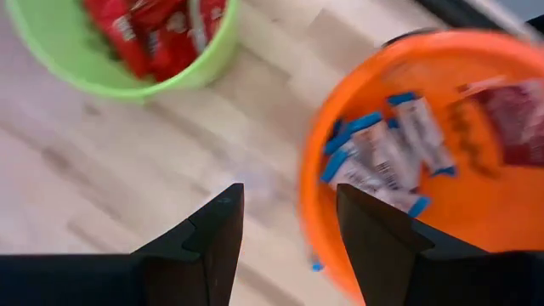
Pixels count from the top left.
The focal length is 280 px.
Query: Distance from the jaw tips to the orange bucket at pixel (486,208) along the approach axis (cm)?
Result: 8.5
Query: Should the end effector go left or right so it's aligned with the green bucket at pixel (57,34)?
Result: left
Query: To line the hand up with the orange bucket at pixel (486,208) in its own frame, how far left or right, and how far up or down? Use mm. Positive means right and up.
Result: 154, -58
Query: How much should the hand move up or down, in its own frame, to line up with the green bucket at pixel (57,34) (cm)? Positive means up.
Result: 6.5
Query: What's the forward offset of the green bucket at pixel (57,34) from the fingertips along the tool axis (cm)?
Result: 11.4
